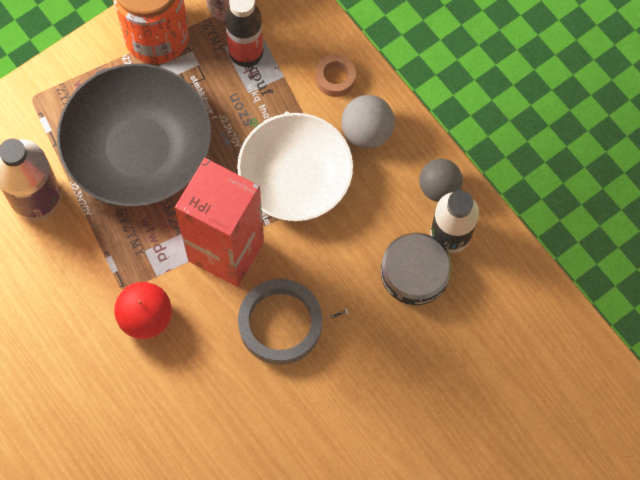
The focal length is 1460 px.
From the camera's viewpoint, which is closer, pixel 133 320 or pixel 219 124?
pixel 133 320

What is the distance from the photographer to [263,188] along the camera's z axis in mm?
1818

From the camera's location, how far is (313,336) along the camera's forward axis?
1743 mm

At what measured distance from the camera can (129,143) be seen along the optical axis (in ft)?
6.028

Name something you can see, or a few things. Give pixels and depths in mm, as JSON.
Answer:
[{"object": "can", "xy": [416, 268], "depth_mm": 1759}, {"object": "bowl", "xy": [297, 165], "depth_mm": 1831}]

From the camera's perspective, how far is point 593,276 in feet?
8.777

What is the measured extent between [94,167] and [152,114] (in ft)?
0.334

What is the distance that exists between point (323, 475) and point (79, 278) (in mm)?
384

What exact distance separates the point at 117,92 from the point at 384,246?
1.279 ft

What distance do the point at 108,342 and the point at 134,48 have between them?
1.231ft

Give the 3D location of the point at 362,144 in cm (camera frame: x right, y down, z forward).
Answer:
(5.3, -11.8, 180.5)

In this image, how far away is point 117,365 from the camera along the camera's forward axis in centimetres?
175.4

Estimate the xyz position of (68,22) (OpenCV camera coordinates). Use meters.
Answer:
(-0.487, -0.421, 2.820)

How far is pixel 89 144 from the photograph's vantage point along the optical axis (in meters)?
1.829

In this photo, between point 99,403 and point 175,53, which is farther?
point 175,53

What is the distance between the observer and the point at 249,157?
1.816 metres

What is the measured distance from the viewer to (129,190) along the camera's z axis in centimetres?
181.0

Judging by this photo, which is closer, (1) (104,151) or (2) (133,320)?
(2) (133,320)
